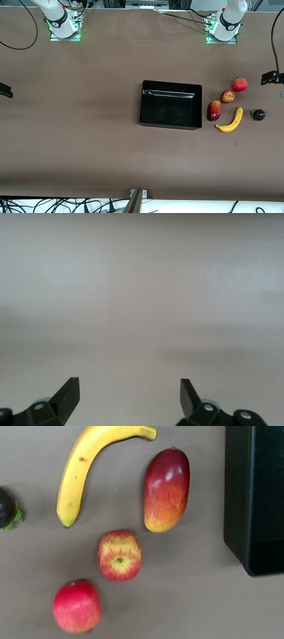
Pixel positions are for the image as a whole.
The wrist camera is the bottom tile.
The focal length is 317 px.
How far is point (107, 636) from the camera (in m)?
0.561
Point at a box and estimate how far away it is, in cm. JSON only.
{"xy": [237, 490], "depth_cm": 43.9}
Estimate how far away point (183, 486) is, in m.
0.432
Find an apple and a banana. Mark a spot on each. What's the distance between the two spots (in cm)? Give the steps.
Apple: at (119, 556), depth ≈ 45.1 cm
Banana: at (90, 456), depth ≈ 43.3 cm
Offset across the image ≈ 14.3 cm
Depth offset = 45.1 − 43.3 = 1.8 cm
Straight-line distance = √(offset across the image² + depth offset²) = √(14.3² + 1.8²) = 14.4 cm
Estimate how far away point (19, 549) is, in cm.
50.7
